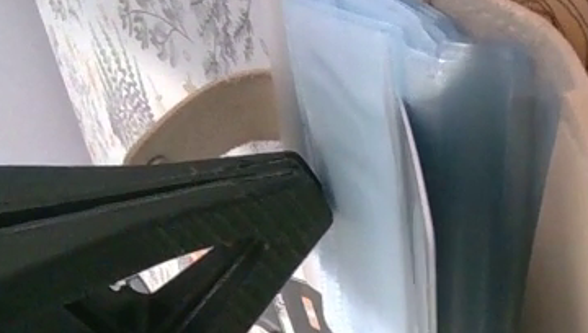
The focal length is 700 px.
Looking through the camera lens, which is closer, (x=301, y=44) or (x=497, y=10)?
(x=497, y=10)

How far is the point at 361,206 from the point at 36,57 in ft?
1.96

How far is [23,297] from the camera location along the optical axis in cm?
13.7

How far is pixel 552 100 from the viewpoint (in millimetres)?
82

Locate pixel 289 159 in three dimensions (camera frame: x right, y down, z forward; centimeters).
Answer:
(0.0, -0.1, 15.4)

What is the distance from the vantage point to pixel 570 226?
0.08 metres

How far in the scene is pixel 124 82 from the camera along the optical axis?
39.3cm

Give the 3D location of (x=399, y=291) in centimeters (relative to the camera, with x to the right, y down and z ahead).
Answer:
(2.0, 2.3, 12.8)

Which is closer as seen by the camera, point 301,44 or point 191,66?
point 301,44

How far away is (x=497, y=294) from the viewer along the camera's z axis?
9.7 cm

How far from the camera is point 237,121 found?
17.6 centimetres

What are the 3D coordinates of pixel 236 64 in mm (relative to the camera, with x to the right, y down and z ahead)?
(-15, -29, 213)

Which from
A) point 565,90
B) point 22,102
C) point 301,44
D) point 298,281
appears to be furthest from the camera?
point 22,102

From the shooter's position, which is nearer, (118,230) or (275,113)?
(118,230)

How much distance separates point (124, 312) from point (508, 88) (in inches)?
4.54

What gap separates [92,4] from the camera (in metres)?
0.40

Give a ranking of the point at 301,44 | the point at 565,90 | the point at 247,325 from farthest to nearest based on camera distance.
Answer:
the point at 247,325
the point at 301,44
the point at 565,90

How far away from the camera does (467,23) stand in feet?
0.32

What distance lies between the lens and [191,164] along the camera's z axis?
15.6cm

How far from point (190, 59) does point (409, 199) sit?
6.19 inches

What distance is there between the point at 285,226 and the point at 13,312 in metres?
0.05
